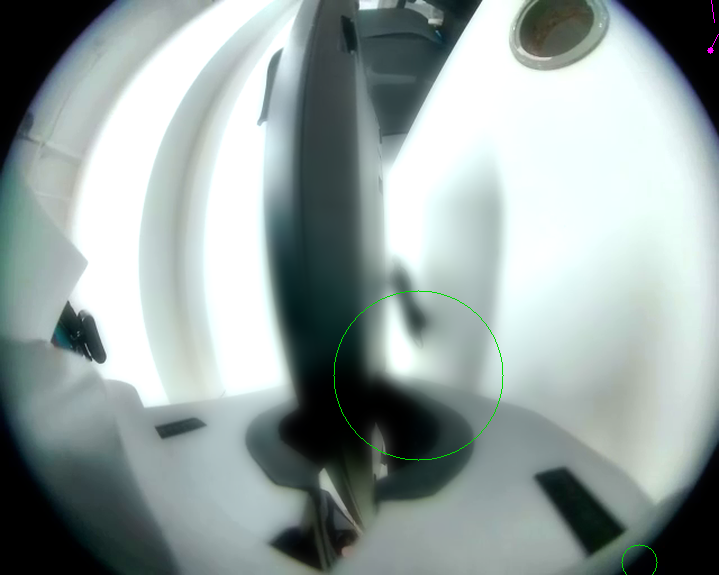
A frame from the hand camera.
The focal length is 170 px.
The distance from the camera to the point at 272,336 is 0.51 m.
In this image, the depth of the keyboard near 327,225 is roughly 0.05 m.
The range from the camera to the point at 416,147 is 0.20 m.
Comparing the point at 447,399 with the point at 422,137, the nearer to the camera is the point at 447,399.
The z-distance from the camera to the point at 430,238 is 0.19 m.
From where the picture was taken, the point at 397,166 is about 0.28 m away.
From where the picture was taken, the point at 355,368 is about 0.06 m away.
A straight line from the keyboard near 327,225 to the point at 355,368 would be 0.05 m long.
